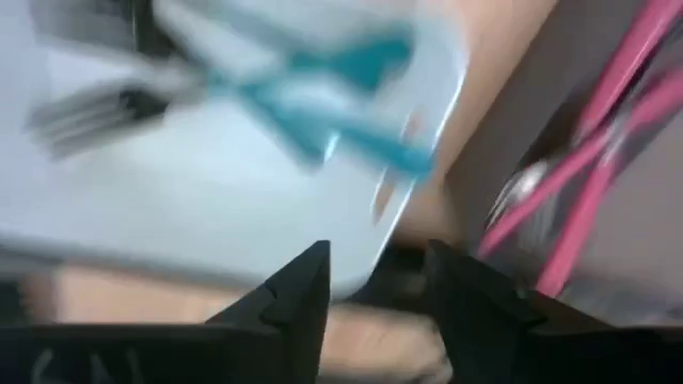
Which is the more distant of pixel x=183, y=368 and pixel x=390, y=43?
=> That would be pixel x=390, y=43.
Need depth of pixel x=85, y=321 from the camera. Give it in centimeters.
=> About 30 centimetres.
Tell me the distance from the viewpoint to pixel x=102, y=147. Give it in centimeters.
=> Close to 21 centimetres.
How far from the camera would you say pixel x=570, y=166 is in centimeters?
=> 21 centimetres from the camera.
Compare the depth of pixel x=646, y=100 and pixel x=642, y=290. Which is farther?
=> I'd go with pixel x=642, y=290.
